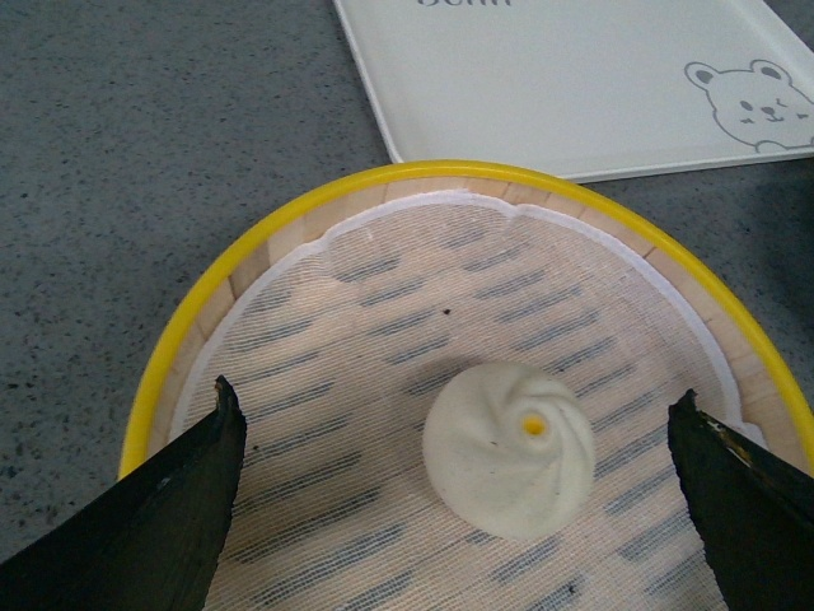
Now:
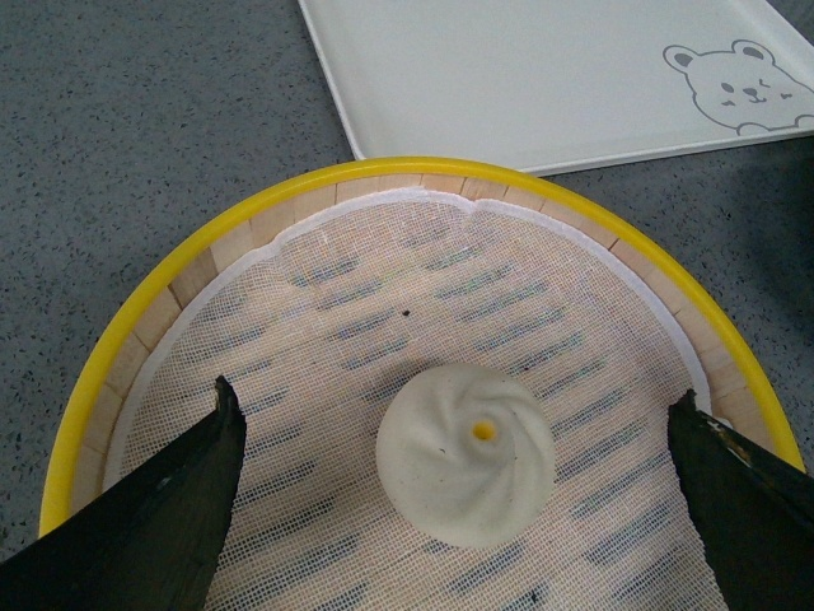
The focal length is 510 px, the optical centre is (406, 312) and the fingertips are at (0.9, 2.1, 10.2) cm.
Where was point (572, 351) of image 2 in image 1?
[605, 355]
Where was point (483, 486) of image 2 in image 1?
[533, 479]
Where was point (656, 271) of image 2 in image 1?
[690, 280]
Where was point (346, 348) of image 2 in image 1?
[390, 343]
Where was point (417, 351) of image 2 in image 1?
[458, 349]
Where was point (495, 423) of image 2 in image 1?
[545, 419]
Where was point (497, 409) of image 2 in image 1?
[546, 406]
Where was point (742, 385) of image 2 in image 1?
[772, 391]
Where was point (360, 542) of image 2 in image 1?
[406, 531]
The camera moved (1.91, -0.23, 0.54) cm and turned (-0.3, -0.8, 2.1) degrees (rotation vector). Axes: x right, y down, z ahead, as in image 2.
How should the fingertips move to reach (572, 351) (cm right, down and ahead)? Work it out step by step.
In image 1: (605, 355)
Lens distortion: small
Without the rotation = (605, 355) rotated by (0.3, 0.8, -2.1) degrees = (615, 345)
Shift in x = 615 − 572 = 43 px
Pixels from centre = 615 − 406 = 209 px
Depth = (focal length × move right − pixels from centre × move ahead) ÷ shift = (510 × 1.91 − 209 × 0.54) ÷ 43 = (974.1 − 112.86) ÷ 43 = 861.24 ÷ 43 = 20.0 cm
Right of the camera = (x − centre x) × depth ÷ focal length = (572 − 406) × 20.0 ÷ 510 = 6.5 cm
Down from the camera = (y − centre y) × depth ÷ focal length = (351 − 312) × 20.0 ÷ 510 = 1.5 cm
Offset = (right, down, depth) − fingertips = (6.5, 1.5, 20.0) − (0.9, 2.1, 10.2) = (5.6, -0.6, 9.8) cm
Between the fingers? no
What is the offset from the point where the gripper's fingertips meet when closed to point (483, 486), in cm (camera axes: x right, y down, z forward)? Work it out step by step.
In image 1: (533, 479)
Lens distortion: small
Without the rotation = (533, 479) rotated by (0.3, 0.8, -2.1) degrees = (546, 472)
Shift in x = 546 − 483 = 63 px
Pixels from centre = 546 − 406 = 140 px
Depth = (focal length × move right − pixels from centre × move ahead) ÷ shift = (510 × 1.91 − 140 × 0.54) ÷ 63 = (974.1 − 75.6) ÷ 63 = 898.5 ÷ 63 = 14.3 cm
Right of the camera = (x − centre x) × depth ÷ focal length = (483 − 406) × 14.3 ÷ 510 = 2.2 cm
Down from the camera = (y − centre y) × depth ÷ focal length = (486 − 312) × 14.3 ÷ 510 = 4.9 cm
Offset = (right, down, depth) − fingertips = (2.2, 4.9, 14.3) − (0.9, 2.1, 10.2) = (1.3, 2.8, 4.1) cm
Between the fingers? no
